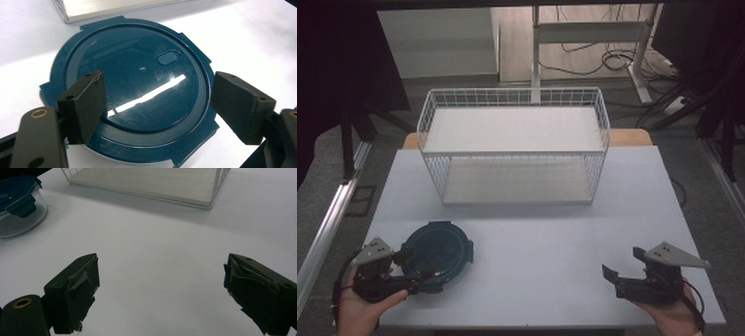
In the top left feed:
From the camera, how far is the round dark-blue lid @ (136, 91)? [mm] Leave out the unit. 119
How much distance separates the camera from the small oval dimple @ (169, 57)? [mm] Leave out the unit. 150
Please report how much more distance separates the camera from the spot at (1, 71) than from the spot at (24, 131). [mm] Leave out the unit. 121
